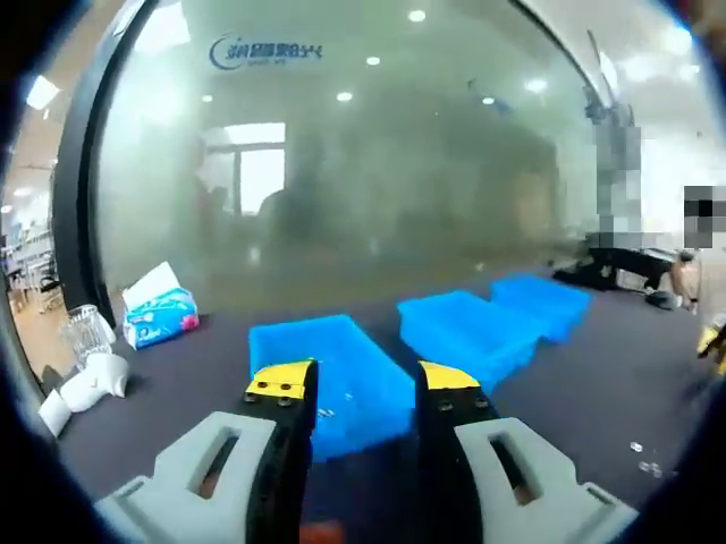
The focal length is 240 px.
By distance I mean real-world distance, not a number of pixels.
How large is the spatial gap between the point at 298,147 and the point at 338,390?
0.390 meters

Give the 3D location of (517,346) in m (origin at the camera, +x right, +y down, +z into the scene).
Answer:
(0.150, 0.085, 0.202)

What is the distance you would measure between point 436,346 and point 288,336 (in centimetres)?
16.7

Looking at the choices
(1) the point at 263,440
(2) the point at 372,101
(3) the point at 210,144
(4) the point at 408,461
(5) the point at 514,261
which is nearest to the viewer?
(1) the point at 263,440

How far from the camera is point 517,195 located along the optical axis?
644mm

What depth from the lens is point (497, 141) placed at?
22.34 inches

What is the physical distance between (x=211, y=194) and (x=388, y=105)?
391 millimetres

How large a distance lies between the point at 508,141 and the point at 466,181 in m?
0.255

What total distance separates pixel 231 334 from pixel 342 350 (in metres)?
0.189

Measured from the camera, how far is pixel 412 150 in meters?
0.475

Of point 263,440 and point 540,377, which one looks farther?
point 540,377

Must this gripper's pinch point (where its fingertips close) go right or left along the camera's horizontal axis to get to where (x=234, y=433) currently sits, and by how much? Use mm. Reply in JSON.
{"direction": "left", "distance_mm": 37}

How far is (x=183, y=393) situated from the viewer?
0.572 ft

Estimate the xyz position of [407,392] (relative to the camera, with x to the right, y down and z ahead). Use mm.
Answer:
(27, 95, 157)

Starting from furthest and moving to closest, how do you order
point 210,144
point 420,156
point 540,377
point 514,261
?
point 514,261 → point 420,156 → point 210,144 → point 540,377

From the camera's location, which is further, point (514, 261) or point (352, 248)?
point (514, 261)

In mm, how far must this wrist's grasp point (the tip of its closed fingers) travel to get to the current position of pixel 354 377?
120

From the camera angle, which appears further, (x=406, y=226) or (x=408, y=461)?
(x=406, y=226)

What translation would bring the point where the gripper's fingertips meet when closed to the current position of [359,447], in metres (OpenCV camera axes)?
(-0.007, 0.094, 0.024)

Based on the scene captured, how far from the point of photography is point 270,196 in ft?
1.278

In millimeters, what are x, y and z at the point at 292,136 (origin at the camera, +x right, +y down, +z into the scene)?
(-143, -229, 378)

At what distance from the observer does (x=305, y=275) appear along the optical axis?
0.447m

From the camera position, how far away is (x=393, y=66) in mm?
409

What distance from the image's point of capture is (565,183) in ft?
2.571

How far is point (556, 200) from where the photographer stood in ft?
2.493

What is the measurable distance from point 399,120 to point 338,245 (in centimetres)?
29.7

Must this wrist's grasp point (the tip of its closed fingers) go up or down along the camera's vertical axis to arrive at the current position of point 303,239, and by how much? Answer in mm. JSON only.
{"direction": "up", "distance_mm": 93}
